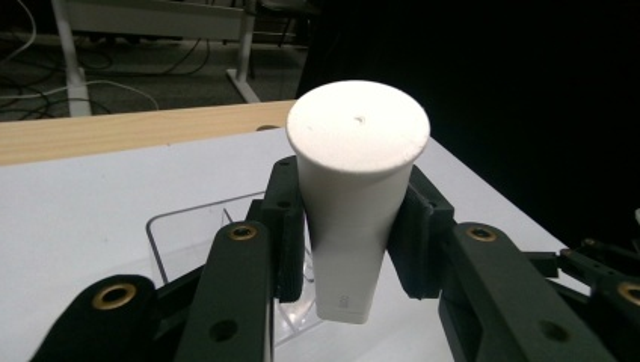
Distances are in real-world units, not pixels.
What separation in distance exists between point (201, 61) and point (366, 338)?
6.392 feet

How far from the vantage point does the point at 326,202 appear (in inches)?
3.13

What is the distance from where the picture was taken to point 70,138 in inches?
14.05

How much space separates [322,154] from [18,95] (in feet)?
5.604

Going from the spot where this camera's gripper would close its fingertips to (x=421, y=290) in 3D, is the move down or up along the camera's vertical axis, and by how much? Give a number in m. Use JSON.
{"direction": "down", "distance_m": 0.022}

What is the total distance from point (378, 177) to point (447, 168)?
0.457 meters

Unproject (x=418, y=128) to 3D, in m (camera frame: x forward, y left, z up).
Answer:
(0.075, -0.023, 0.012)

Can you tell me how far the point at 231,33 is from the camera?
163.4cm

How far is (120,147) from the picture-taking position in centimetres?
36.7

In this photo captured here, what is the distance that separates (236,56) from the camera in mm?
2035

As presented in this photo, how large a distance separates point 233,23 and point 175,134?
1407mm

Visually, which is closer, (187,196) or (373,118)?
(373,118)

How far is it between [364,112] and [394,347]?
9.52 inches

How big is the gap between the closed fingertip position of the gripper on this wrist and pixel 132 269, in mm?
214

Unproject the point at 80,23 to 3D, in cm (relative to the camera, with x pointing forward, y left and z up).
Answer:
(127.5, 93.5, 61.9)

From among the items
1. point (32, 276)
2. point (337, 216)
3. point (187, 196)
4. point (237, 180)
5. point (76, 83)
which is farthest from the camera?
point (76, 83)

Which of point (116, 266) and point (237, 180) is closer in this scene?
point (116, 266)

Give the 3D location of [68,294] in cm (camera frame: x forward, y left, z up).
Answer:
(22.3, 17.2, -7.9)

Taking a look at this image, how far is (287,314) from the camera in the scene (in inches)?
10.00

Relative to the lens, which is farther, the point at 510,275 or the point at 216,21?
the point at 216,21

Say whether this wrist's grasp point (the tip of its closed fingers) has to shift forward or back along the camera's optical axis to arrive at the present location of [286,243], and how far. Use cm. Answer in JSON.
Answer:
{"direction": "back", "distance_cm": 3.1}

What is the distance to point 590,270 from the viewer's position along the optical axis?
0.818 feet

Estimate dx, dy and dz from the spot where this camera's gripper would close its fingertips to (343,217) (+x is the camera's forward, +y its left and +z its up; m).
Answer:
(-0.031, 0.004, -0.003)

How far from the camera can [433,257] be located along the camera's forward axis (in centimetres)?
8.4

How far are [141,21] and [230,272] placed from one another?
165.7 cm

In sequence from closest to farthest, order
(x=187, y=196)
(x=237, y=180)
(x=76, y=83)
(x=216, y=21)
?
1. (x=187, y=196)
2. (x=237, y=180)
3. (x=76, y=83)
4. (x=216, y=21)

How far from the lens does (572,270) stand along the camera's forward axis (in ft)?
0.861
